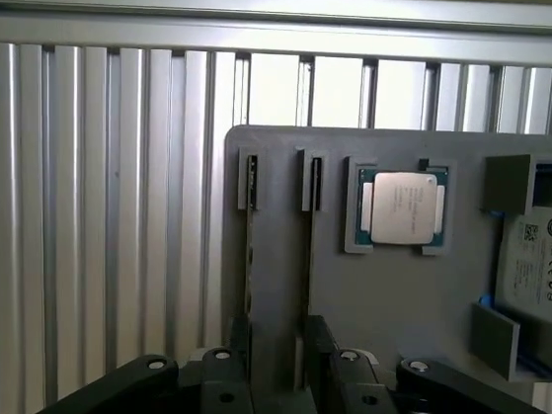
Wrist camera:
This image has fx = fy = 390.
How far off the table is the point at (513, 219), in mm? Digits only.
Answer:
24
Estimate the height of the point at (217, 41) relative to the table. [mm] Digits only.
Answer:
0
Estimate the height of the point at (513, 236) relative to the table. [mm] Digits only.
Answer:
25
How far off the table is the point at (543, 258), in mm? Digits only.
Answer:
48
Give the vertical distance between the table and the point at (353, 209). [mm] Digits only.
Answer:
18
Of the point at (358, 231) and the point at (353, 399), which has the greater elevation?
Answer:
point at (353, 399)
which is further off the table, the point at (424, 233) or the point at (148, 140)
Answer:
point at (424, 233)
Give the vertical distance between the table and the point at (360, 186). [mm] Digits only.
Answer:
19
